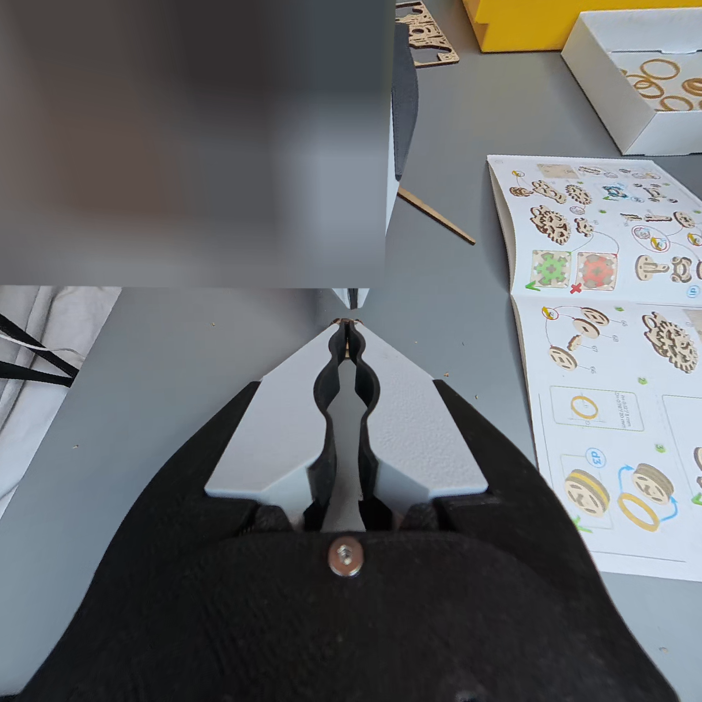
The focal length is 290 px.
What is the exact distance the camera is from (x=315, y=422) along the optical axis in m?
0.081

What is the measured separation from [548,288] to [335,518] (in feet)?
0.647

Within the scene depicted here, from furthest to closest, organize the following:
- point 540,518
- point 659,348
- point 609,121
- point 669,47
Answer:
1. point 669,47
2. point 609,121
3. point 659,348
4. point 540,518

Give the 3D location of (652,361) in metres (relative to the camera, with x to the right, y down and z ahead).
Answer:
(0.180, 0.006, 0.176)

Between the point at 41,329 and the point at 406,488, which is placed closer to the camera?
the point at 406,488

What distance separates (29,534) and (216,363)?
0.120 m

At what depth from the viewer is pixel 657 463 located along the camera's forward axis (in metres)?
0.155

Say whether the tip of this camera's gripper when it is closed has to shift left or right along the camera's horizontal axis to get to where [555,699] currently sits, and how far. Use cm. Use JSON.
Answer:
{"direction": "right", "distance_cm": 2.7}

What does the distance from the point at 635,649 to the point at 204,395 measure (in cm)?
18.8

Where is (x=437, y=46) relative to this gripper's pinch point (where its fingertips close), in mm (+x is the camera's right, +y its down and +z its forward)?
(104, -347, 196)

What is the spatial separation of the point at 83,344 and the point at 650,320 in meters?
0.398

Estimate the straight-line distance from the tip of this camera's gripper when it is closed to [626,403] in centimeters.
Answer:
16.5

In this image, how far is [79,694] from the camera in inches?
1.47

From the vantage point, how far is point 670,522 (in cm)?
14.4

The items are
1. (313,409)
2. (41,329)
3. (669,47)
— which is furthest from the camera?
(669,47)

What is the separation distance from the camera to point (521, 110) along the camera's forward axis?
293 mm

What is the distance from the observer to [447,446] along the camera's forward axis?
0.243 ft

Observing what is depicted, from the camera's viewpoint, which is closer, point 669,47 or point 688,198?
point 688,198

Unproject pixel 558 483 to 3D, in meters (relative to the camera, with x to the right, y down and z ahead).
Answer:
(0.107, 0.068, 0.152)

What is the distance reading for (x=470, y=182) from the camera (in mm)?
251

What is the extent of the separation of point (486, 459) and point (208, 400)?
0.158 meters

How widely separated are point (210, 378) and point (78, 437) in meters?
0.077

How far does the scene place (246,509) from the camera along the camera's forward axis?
0.061 meters

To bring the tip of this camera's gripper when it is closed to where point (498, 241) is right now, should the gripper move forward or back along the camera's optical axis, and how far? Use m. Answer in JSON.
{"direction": "forward", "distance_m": 0.070}

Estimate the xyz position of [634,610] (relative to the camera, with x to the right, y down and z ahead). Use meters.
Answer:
(0.126, 0.115, 0.131)

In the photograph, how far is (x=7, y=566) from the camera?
0.142 m
